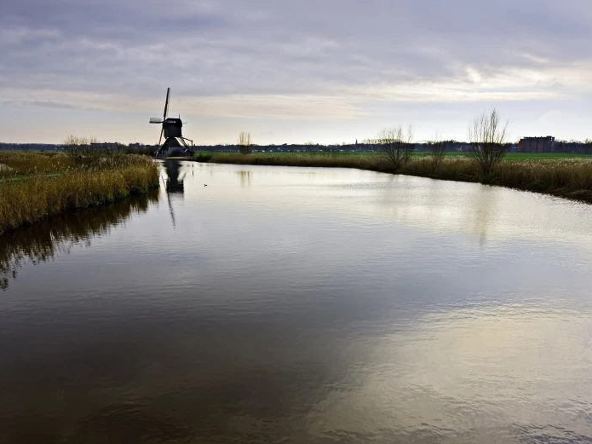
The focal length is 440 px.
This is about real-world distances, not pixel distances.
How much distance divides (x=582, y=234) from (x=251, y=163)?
55775 mm

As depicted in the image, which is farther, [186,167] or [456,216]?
[186,167]

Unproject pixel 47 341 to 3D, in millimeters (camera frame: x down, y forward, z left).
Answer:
(1630, 5897, 3400)

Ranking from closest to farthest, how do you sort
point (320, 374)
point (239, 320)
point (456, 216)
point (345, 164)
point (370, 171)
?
point (320, 374) < point (239, 320) < point (456, 216) < point (370, 171) < point (345, 164)

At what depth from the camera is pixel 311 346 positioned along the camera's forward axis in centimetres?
575

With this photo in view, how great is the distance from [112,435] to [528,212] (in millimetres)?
17646

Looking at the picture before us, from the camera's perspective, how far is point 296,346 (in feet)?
18.9

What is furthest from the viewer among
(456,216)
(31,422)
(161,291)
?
(456,216)

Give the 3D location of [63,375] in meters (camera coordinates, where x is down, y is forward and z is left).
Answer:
(1.77, 4.99, 2.69)

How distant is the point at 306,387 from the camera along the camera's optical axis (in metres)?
4.77

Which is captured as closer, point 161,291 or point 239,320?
point 239,320

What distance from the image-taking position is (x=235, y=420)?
4.18 metres

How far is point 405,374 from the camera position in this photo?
200 inches

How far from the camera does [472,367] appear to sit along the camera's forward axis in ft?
17.3

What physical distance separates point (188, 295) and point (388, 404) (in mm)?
4336

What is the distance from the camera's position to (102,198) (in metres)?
19.9

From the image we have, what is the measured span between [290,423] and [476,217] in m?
14.1

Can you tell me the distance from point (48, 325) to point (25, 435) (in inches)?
112

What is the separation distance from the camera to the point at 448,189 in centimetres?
2752

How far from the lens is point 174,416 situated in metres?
4.22

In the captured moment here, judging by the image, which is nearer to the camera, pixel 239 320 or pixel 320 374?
pixel 320 374

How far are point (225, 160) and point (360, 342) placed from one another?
223ft

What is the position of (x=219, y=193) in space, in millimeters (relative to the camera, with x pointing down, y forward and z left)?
(-1621, 25181, 4421)
